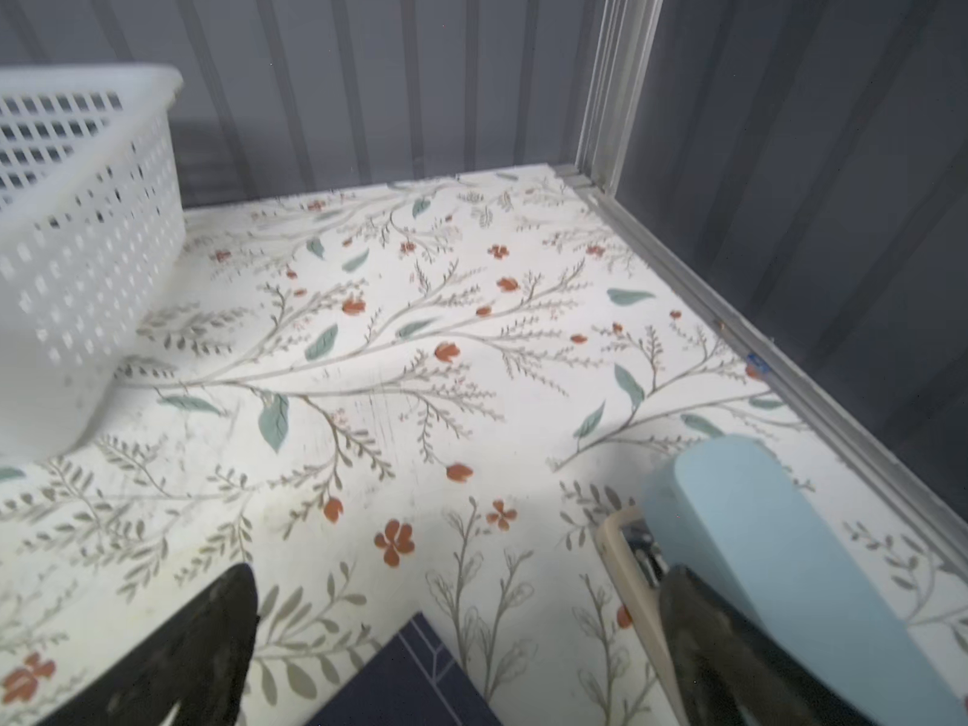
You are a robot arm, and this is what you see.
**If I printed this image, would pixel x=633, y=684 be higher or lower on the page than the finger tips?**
lower

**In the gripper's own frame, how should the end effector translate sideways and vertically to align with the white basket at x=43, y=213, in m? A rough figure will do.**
left: 0.16 meters; up: 0.06 meters

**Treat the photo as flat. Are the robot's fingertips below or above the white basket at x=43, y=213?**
below

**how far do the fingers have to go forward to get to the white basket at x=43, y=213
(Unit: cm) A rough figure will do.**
9 centimeters

